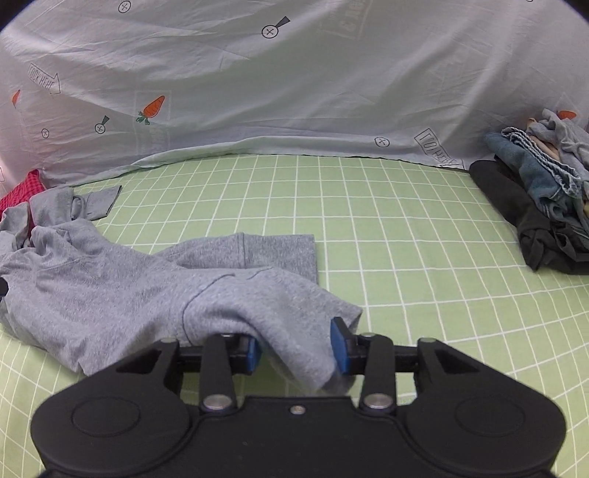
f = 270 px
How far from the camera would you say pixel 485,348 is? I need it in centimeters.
21.9 cm

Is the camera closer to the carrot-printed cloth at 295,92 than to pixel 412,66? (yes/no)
no

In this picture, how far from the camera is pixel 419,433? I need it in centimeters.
4.3 cm

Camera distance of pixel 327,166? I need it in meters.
0.458 m

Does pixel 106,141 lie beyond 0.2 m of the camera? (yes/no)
yes

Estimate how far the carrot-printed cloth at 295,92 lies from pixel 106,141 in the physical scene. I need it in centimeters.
41.6 cm

